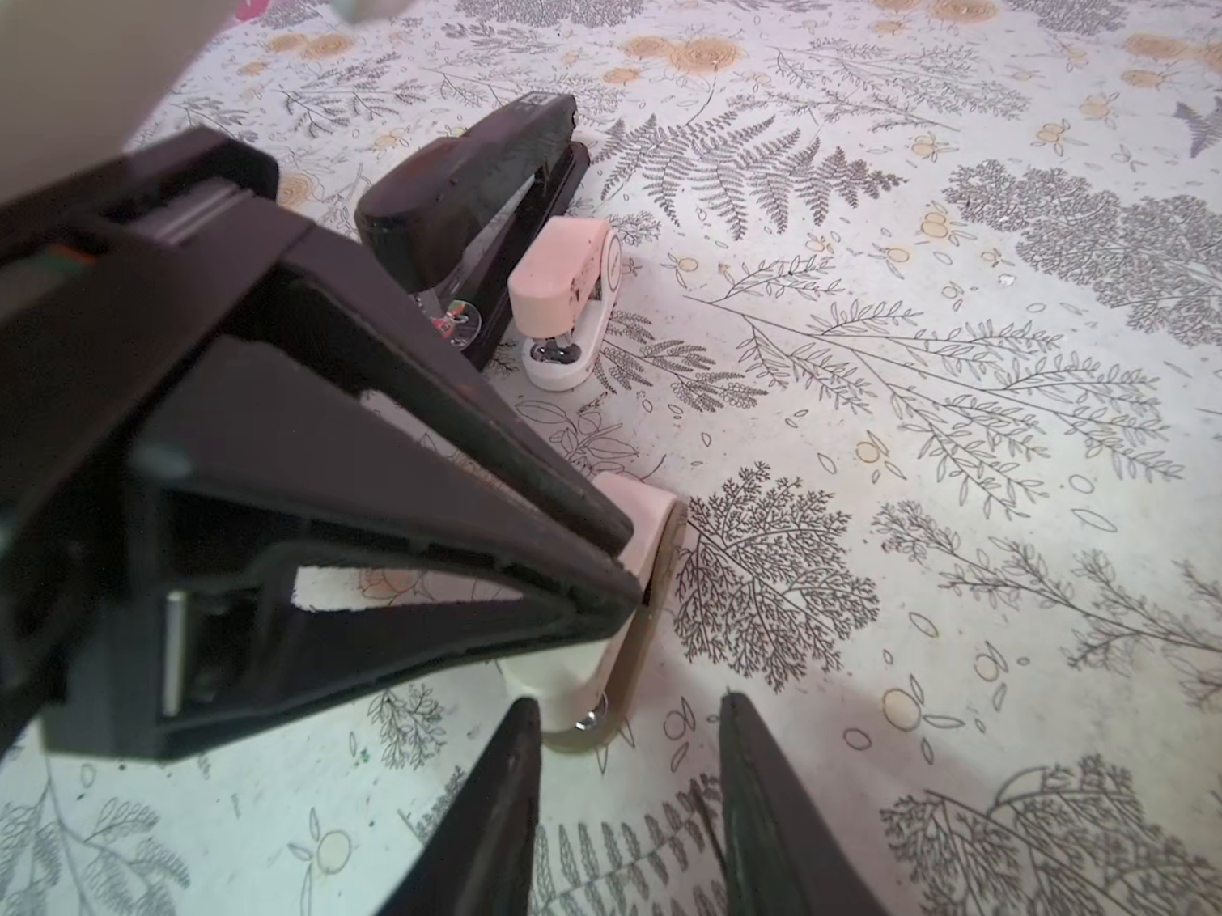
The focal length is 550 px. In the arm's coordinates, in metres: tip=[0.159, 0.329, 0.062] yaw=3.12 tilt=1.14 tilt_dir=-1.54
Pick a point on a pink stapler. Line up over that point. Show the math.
Pink stapler: at (652, 526)
Going straight down, the gripper lands at: (644, 771)
Error right in the picture ≈ 0.005 m
Error up in the picture ≈ 0.047 m
Picture right, in the arm's axes = (cos(yaw), sin(yaw)) = (cos(3.12), sin(3.12)) = (-1.000, 0.022)
Picture up, in the arm's axes = (-sin(yaw), cos(yaw)) = (-0.022, -1.000)
Move = error right × picture right + error up × picture up = 0.005 × (-1.000, 0.022) + 0.047 × (-0.022, -1.000) = (-0.006, -0.047) m
New position = tip + move = (0.159, 0.329) + (-0.006, -0.047) = (0.153, 0.282) m
Length of the move = √((-0.006)² + (-0.047)²) = 0.047 m
Lined up before moving (within 0.02 m)? 0.047 ≥ 0.02, so no
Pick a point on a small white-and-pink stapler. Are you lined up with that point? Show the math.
Small white-and-pink stapler: at (569, 297)
Going straight down, the gripper lands at: (644, 771)
Error right in the picture ≈ -0.020 m
Error up in the picture ≈ 0.122 m
Picture right, in the arm's axes = (cos(yaw), sin(yaw)) = (cos(3.12), sin(3.12)) = (-1.000, 0.022)
Picture up, in the arm's axes = (-sin(yaw), cos(yaw)) = (-0.022, -1.000)
Move = error right × picture right + error up × picture up = -0.020 × (-1.000, 0.022) + 0.122 × (-0.022, -1.000) = (0.017, -0.122) m
New position = tip + move = (0.159, 0.329) + (0.017, -0.122) = (0.176, 0.207) m
Length of the move = √(0.017² + (-0.122)²) = 0.123 m
Lined up (within 0.02 m)? 0.123 ≥ 0.02, so no
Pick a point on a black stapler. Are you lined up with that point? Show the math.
Black stapler: at (477, 189)
Going straight down, the gripper lands at: (644, 771)
Error right in the picture ≈ -0.054 m
Error up in the picture ≈ 0.162 m
Picture right, in the arm's axes = (cos(yaw), sin(yaw)) = (cos(3.12), sin(3.12)) = (-1.000, 0.022)
Picture up, in the arm's axes = (-sin(yaw), cos(yaw)) = (-0.022, -1.000)
Move = error right × picture right + error up × picture up = -0.054 × (-1.000, 0.022) + 0.162 × (-0.022, -1.000) = (0.050, -0.163) m
New position = tip + move = (0.159, 0.329) + (0.050, -0.163) = (0.209, 0.166) m
Length of the move = √(0.050² + (-0.163)²) = 0.170 m
Lined up (within 0.02 m)? 0.170 ≥ 0.02, so no
